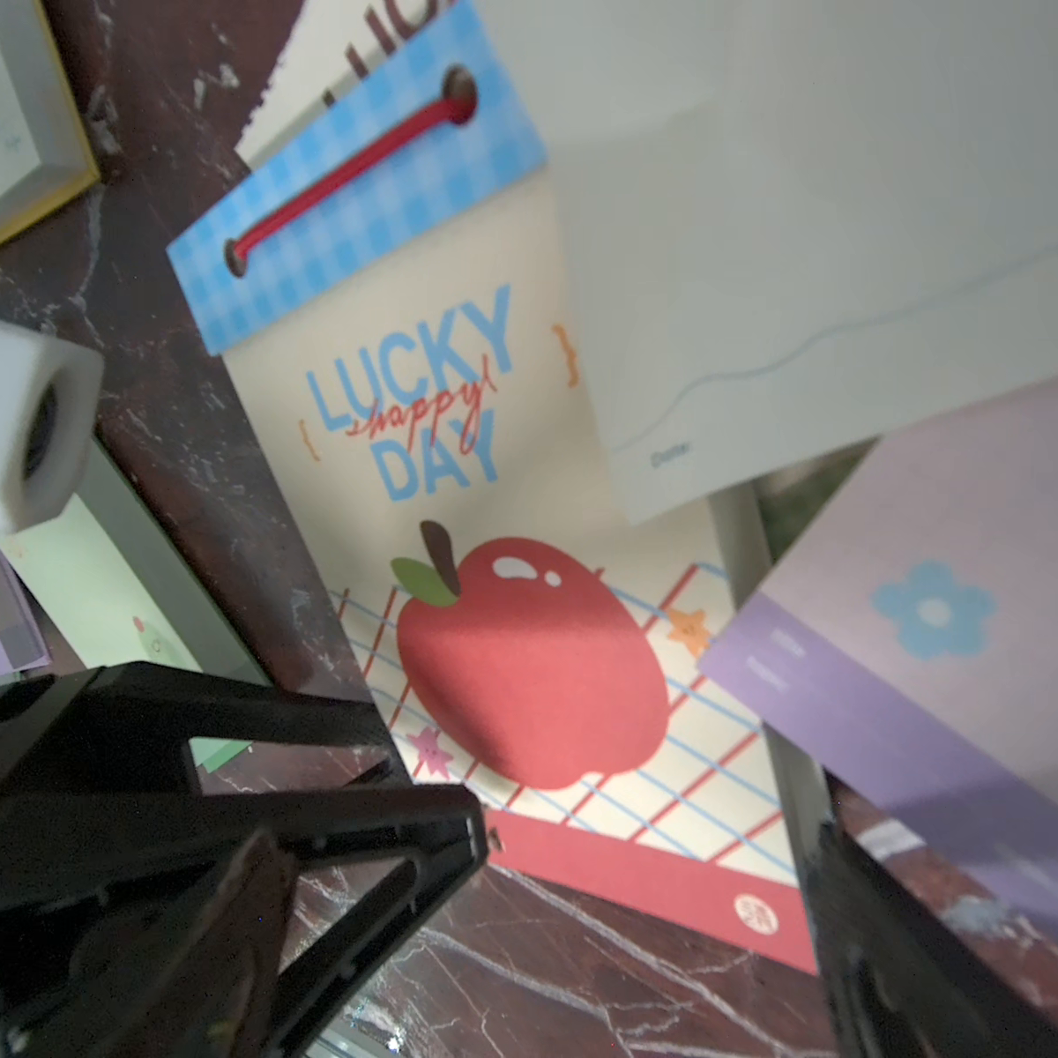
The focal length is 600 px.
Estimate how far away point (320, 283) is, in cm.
9.7
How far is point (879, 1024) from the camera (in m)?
0.079
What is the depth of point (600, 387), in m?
0.081
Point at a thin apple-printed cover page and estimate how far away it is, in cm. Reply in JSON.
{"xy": [533, 619], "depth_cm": 10.5}
